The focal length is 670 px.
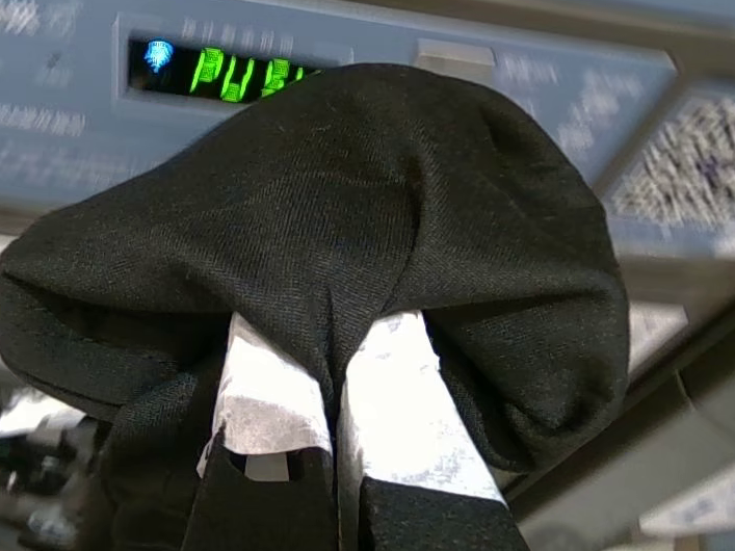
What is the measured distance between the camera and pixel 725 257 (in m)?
0.355

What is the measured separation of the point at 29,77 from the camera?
0.214 m

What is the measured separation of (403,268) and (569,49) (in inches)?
5.96

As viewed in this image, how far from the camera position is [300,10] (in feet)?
0.692

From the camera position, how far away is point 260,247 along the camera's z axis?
0.114m

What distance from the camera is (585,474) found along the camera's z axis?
606 millimetres

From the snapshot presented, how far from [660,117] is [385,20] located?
117mm

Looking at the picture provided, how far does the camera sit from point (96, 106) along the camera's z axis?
0.742 feet

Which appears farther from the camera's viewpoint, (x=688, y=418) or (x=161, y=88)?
(x=688, y=418)

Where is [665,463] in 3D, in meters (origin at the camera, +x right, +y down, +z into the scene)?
(0.222, 0.142, 0.548)

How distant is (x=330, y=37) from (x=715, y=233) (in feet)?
0.700

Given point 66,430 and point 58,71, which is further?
point 66,430

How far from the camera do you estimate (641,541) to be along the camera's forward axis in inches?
25.14

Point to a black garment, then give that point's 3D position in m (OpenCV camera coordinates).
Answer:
(343,201), at (-0.005, -0.013, 0.121)

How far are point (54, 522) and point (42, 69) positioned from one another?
0.521 metres

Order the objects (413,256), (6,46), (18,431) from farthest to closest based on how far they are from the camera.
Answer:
1. (18,431)
2. (6,46)
3. (413,256)

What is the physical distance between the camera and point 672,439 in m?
0.533

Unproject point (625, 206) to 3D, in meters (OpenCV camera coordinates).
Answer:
(0.109, -0.029, 0.314)
